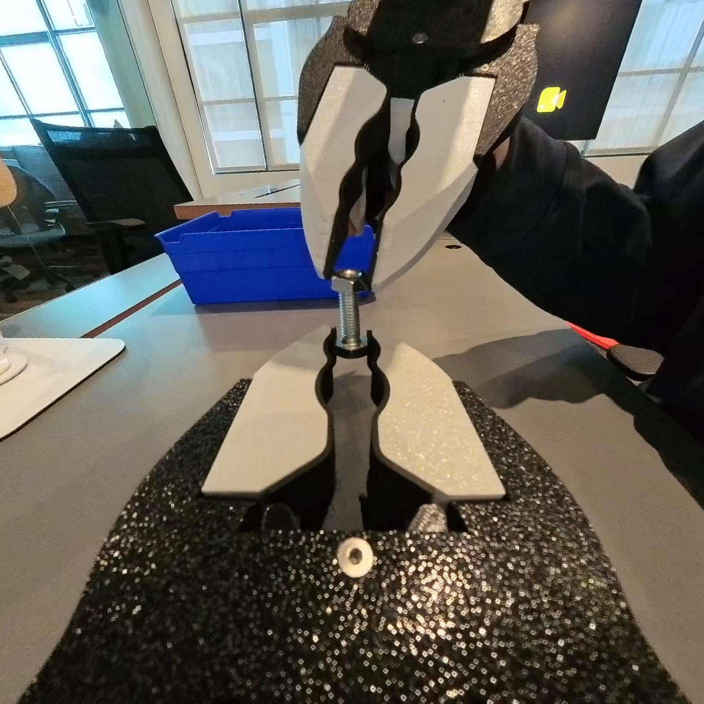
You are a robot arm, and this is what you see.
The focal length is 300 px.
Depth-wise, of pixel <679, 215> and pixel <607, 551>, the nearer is pixel <607, 551>.
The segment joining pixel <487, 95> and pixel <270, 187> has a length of 1.406 m.
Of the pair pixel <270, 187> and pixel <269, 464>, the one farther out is pixel <270, 187>.
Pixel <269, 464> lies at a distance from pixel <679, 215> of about 0.285 m.
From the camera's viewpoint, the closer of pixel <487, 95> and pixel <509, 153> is pixel <487, 95>.
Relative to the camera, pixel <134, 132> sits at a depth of 1.248 m.
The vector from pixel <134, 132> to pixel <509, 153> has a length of 1.679 m.
